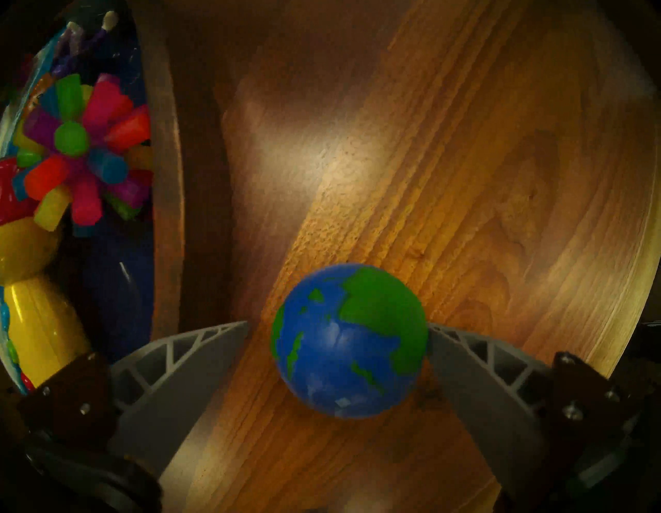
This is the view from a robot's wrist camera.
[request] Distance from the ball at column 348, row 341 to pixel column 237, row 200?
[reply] Around 10.2 centimeters.
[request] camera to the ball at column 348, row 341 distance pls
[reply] 7.6 centimeters from the camera.
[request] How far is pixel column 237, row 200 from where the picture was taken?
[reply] 13.7 centimeters or so.
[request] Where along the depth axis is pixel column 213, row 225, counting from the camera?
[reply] Looks like 11.8 centimeters.
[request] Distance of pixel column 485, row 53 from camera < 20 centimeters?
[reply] yep
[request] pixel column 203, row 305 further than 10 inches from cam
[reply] nope
